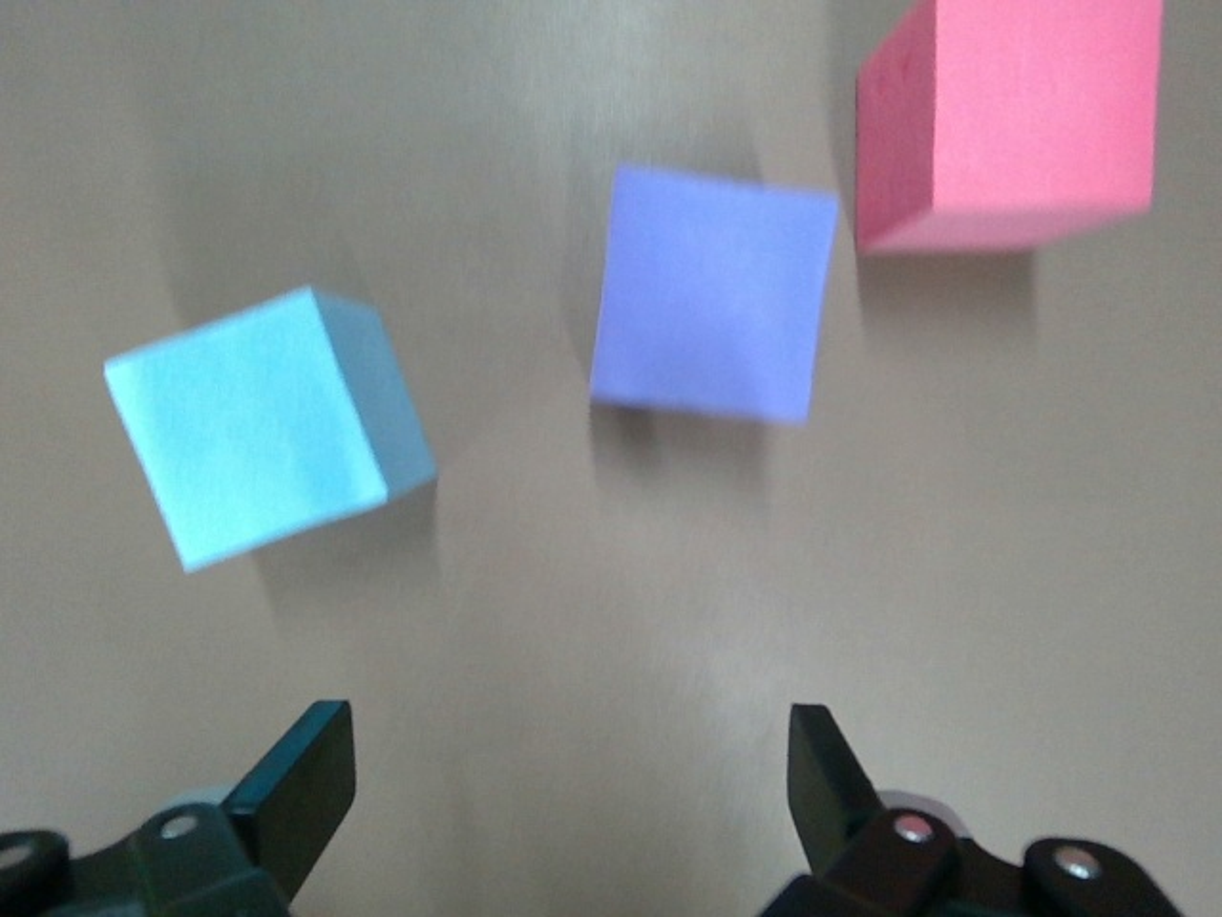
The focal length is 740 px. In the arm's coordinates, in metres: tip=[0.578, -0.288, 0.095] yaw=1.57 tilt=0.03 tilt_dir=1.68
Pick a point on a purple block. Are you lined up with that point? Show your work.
Purple block: pixel (713, 291)
Spot straight below the gripper: (580, 616)
Error right in the image ≈ 0.039 m
Error up in the image ≈ 0.104 m
Image right, in the arm's axes = (cos(yaw), sin(yaw)) = (cos(1.57), sin(1.57)) = (0.001, 1.000)
Image up, in the arm's axes = (-sin(yaw), cos(yaw)) = (-1.000, 0.001)
Move = error right × image right + error up × image up = 0.039 × (0.001, 1.000) + 0.104 × (-1.000, 0.001) = (-0.104, 0.039) m
New position = tip + move = (0.578, -0.288) + (-0.104, 0.039) = (0.474, -0.249) m
Length of the move = √((-0.104)² + 0.039²) = 0.111 m
Lined up (within 0.02 m)? 0.111 ≥ 0.02, so no
